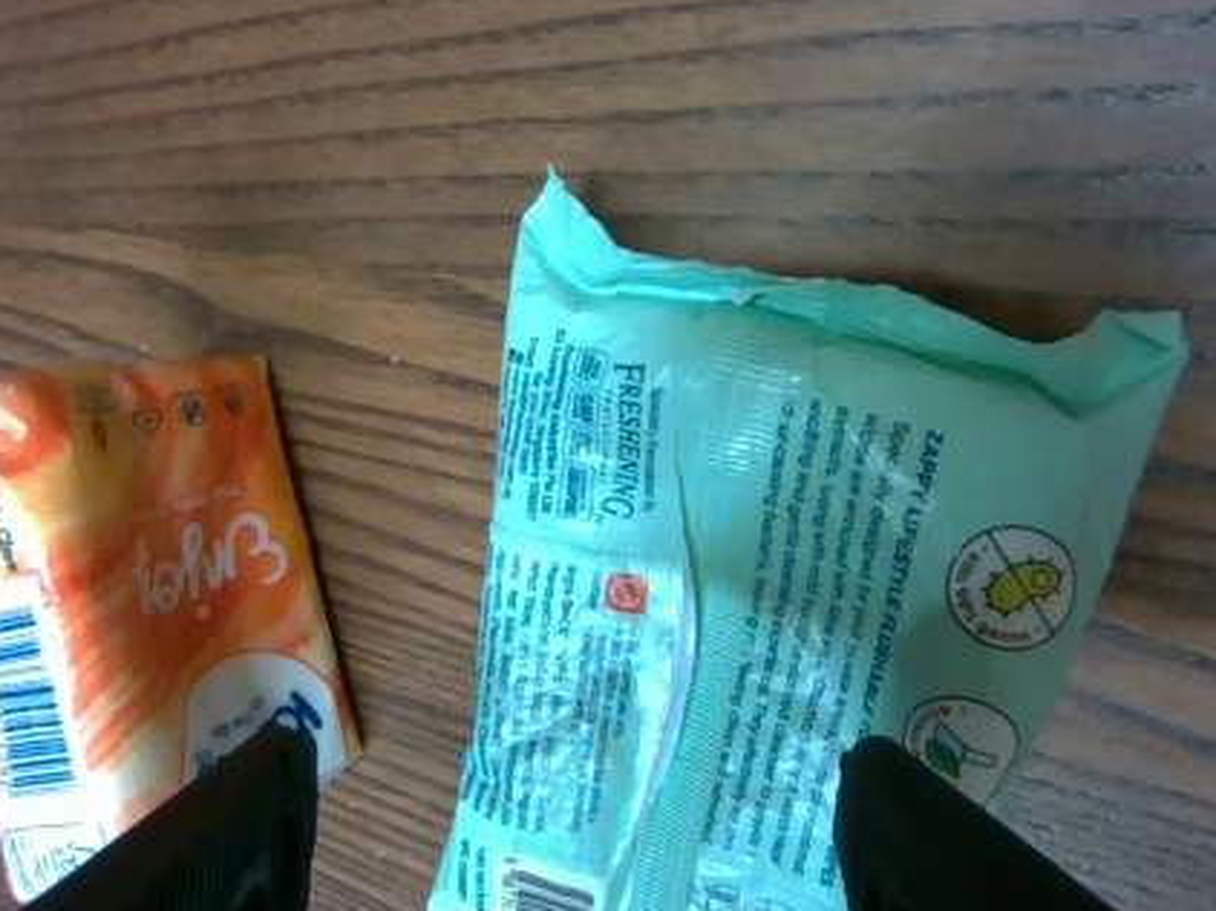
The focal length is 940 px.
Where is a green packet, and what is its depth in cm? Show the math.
Position in the image: (819, 471)
Endpoints: (488, 566), (1056, 692)
Size in pixels = √((1056 − 488)² + (692 − 566)²) = 582 px
Real size ≈ 6.8 cm
Distance = focal length × real size ÷ size in pixels = 940 × 6.8 ÷ 582 = 11.0 cm
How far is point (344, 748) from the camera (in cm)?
16.5
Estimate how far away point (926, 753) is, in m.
0.100
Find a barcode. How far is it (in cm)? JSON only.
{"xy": [1, 641], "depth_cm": 12.5}
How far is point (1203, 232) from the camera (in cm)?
10.6
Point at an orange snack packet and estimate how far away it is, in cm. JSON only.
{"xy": [90, 474], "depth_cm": 13.0}
